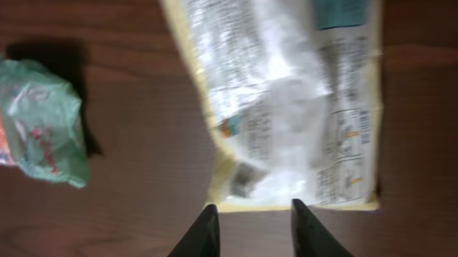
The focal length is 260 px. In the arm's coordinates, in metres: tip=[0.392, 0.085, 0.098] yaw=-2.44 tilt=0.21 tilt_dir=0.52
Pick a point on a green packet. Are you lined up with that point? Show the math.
Green packet: at (38, 99)
Going straight down, the gripper lands at: (276, 128)
Error right in the picture ≈ -0.183 m
Error up in the picture ≈ 0.014 m
Picture right, in the arm's axes = (cos(yaw), sin(yaw)) = (cos(-2.44), sin(-2.44)) = (-0.764, -0.645)
Picture up, in the arm's axes = (-sin(yaw), cos(yaw)) = (0.645, -0.764)
Move = error right × picture right + error up × picture up = -0.183 × (-0.764, -0.645) + 0.014 × (0.645, -0.764) = (0.149, 0.107) m
Target = tip + move = (0.392, 0.085) + (0.149, 0.107) = (0.541, 0.192) m
Distance to move = √(0.149² + 0.107²) = 0.183 m
Lined up (within 0.02 m)? 0.183 ≥ 0.02, so no
